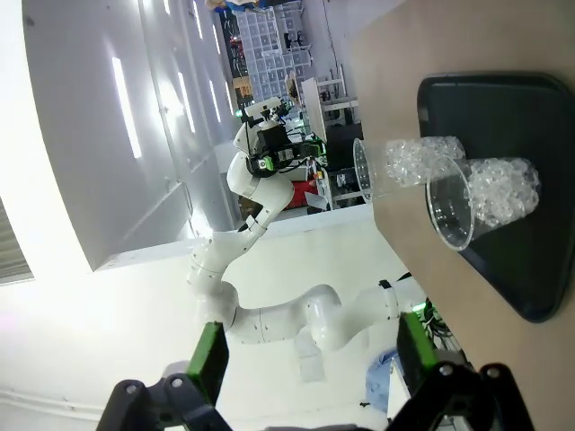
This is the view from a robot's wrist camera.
Prompt: Has point (72, 356) got more than 3m of space between it and the camera?
A. No B. Yes
Response: A.

Prompt: From this vantage point, how far off is point (19, 326)?
A. 1.75m B. 0.64m C. 1.06m
Response: A.

Prompt: Is point (551, 197) out past 0.2m from the camera?
A. Yes B. No
Response: A.

Prompt: Depth estimate for point (99, 55), please.
A. 1.49m B. 2.29m
Response: B.

Prompt: distance camera point (231, 65)
A. 1.94m B. 3.83m C. 2.72m D. 5.40m
Response: D.

Prompt: Which has the larger depth value, point (172, 42) or point (151, 92)?
A. point (151, 92) B. point (172, 42)
Response: B.

Prompt: Now find how far point (551, 197) is from point (72, 356).
A. 0.52m B. 1.13m C. 5.41m D. 2.48m
Response: D.

